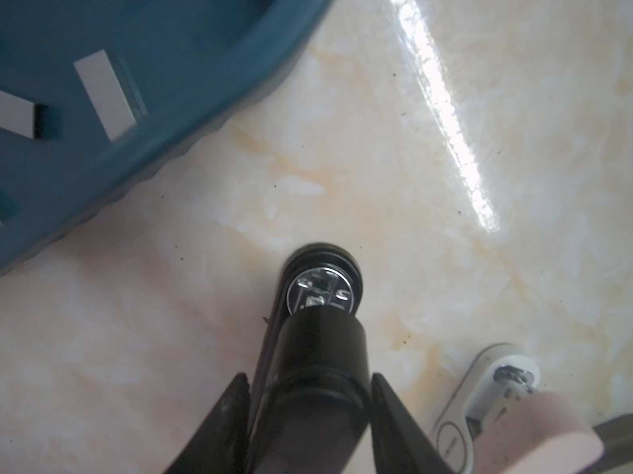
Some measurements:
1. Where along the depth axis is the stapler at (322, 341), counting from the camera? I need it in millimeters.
From the lens, the stapler at (322, 341) is about 74 mm away.
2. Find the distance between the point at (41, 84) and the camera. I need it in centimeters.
The point at (41, 84) appears at a camera distance of 9.5 cm.
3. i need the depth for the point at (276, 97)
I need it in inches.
Measured from the camera, the point at (276, 97) is 4.0 in away.
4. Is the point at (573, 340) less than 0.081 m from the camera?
Nope.
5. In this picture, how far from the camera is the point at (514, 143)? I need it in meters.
The point at (514, 143) sits 0.107 m from the camera.
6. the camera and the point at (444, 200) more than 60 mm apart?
Yep.
